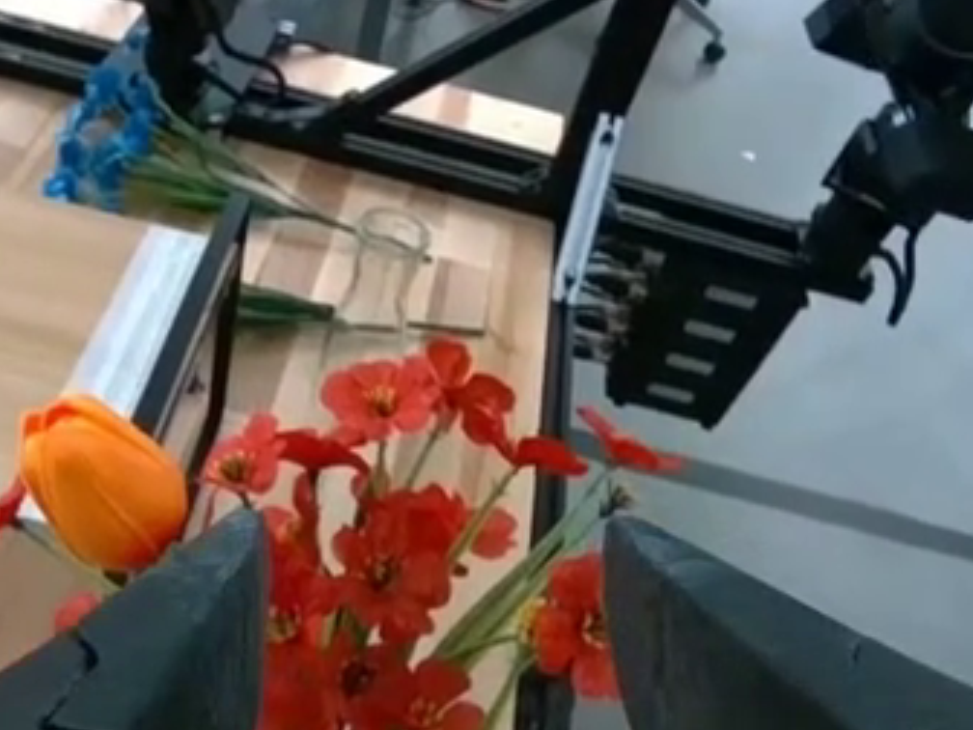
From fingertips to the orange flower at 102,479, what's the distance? Straight-line range from the fingertips to the orange flower at 102,479: 12.7 cm.
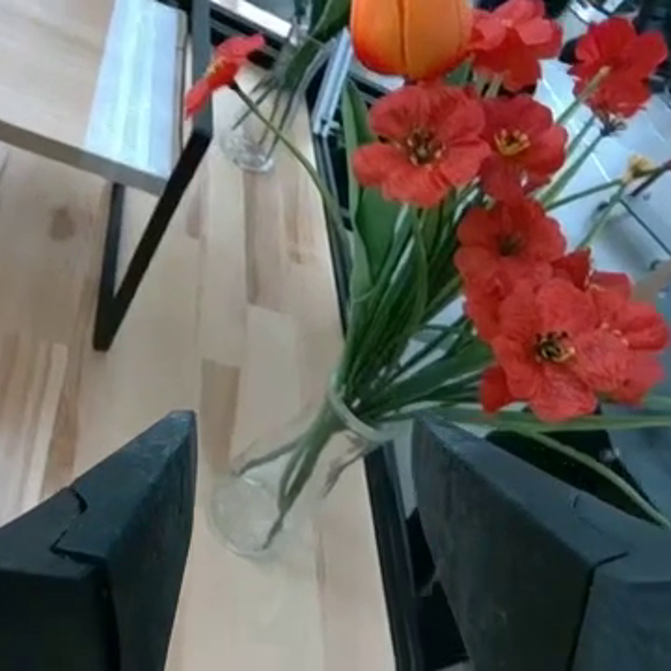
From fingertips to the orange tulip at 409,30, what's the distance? Straight-line range from the fingertips to the orange tulip at 409,30: 12.7 cm.
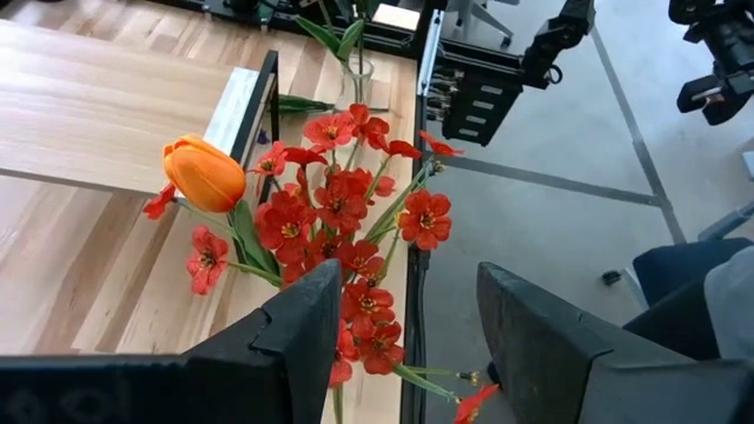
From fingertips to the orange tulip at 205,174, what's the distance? Straight-line range from the fingertips to the orange tulip at 205,174: 13.5 cm.
